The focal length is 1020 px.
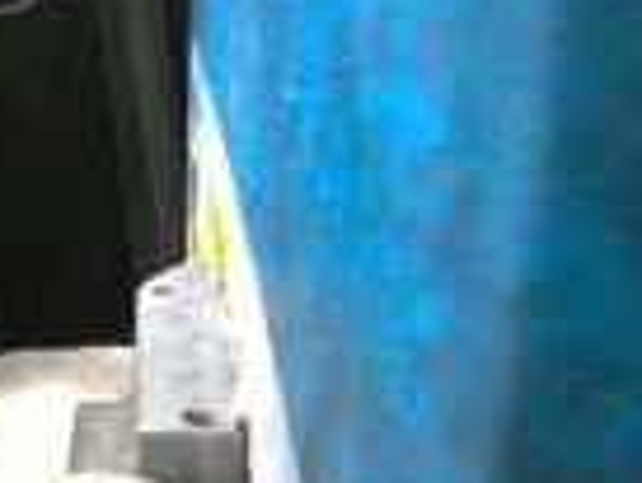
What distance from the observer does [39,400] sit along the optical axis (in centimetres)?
198.0

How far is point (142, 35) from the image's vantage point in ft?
5.232

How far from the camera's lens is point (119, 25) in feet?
5.232

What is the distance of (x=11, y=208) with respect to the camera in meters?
1.787

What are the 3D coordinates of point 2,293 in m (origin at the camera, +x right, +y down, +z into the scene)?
(-0.607, 0.098, 1.873)

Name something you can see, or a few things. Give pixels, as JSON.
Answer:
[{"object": "blue book", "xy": [611, 189]}]

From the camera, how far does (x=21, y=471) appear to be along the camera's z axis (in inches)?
69.16

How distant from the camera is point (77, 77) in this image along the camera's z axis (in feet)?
5.479

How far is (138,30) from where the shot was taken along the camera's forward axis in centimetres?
158.9

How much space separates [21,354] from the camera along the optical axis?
6.416ft
